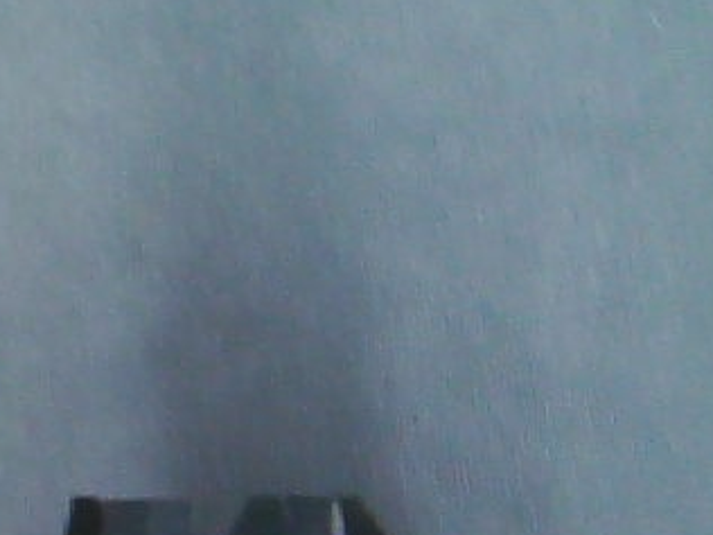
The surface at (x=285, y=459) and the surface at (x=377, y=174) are 107 mm apart.
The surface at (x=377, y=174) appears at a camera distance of 399 mm.
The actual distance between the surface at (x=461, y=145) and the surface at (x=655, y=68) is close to 76 mm.
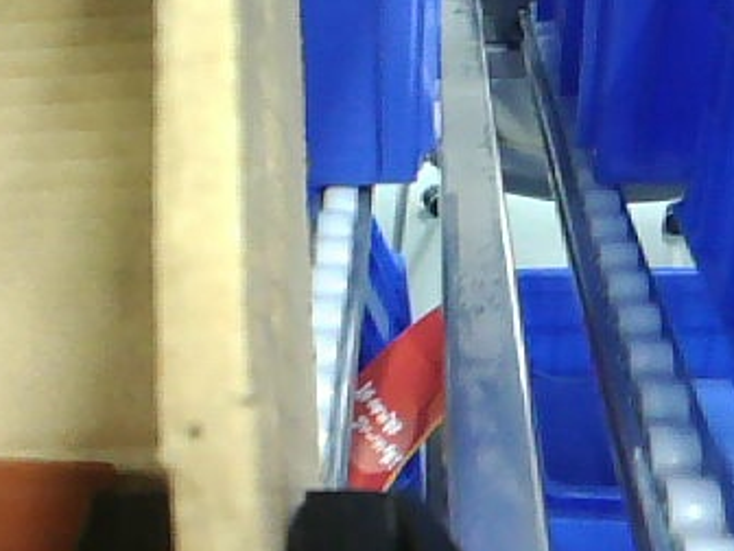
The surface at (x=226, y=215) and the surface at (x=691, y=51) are 631 mm apart.
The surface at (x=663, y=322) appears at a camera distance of 594 mm.
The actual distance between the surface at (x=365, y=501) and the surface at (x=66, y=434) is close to 184 mm.
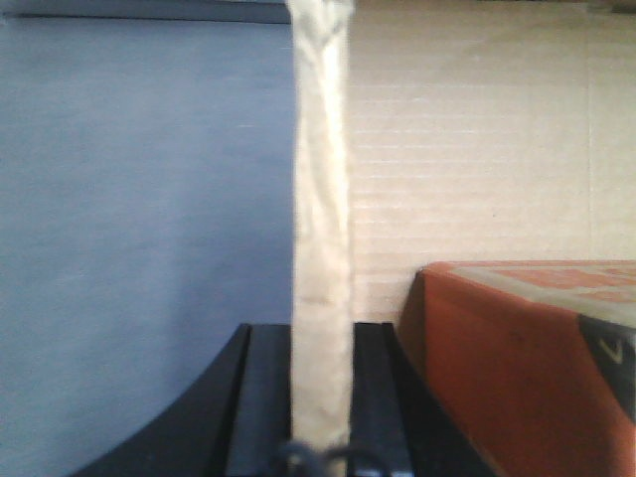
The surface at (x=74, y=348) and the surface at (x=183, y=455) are 472 mm apart.
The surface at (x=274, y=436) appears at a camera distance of 78 mm.
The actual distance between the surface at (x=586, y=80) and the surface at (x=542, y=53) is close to 29 mm.
